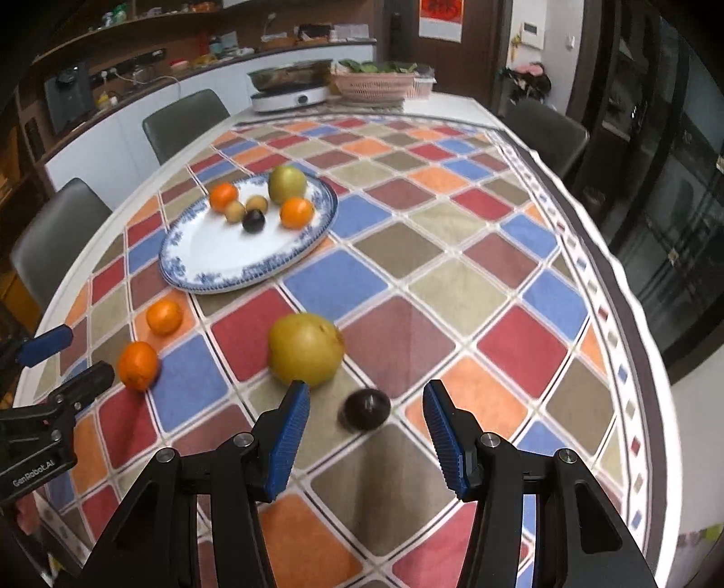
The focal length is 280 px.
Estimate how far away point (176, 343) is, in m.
0.203
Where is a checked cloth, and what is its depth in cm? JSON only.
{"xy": [453, 290], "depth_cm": 23.4}
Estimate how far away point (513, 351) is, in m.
0.198
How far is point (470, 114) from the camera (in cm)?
63.5
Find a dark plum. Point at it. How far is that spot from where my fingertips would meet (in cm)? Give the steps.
Where the fingertips would meet: pixel (368, 388), depth ~ 12.9 cm
Dark plum: pixel (367, 408), depth ~ 15.4 cm
Forward = object depth - fingertip depth = 15.4 - 12.9 = 2.5 cm
Right of the fingertips ~ -0.1 cm
Down from the fingertips ~ 1.9 cm
Straight-line distance = sqrt(forward**2 + right**2 + down**2) = sqrt(2.5**2 + (-0.1)**2 + 1.9**2) = 3.1 cm
